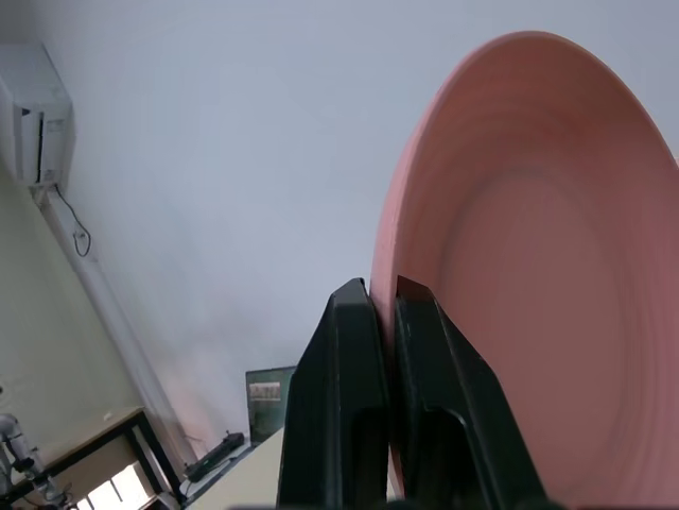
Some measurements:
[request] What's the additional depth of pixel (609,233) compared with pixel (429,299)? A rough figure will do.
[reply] About 10cm.
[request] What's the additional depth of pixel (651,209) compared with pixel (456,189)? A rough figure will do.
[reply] About 4cm.
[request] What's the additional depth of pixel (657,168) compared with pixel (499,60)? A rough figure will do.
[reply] About 5cm.
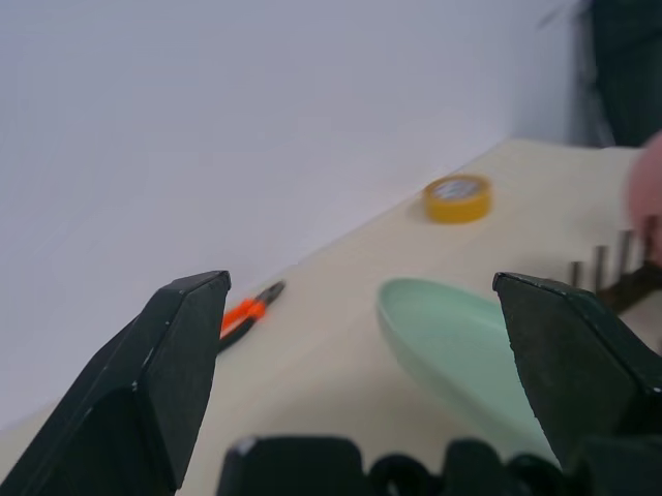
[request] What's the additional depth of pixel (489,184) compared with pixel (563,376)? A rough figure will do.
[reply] About 58cm.
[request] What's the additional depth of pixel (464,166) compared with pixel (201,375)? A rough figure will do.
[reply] About 72cm.
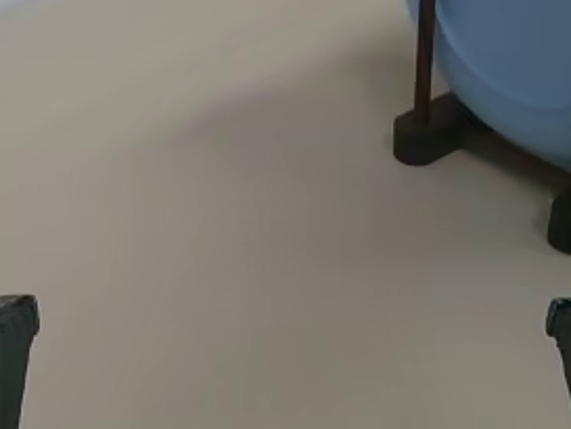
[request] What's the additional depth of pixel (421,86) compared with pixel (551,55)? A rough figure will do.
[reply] About 6cm.
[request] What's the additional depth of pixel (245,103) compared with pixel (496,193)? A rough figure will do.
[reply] About 8cm.
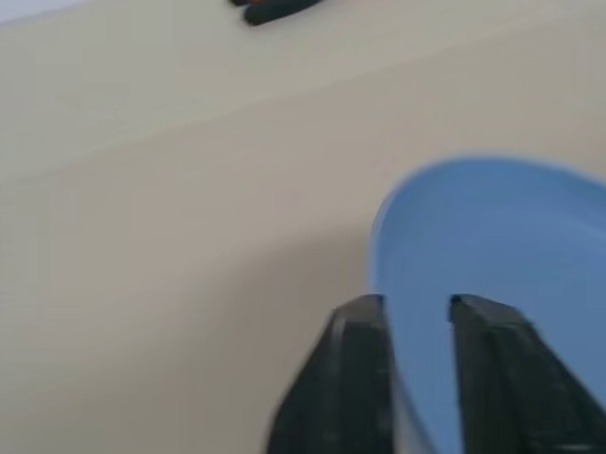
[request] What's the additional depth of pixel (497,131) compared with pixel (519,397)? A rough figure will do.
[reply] About 26cm.
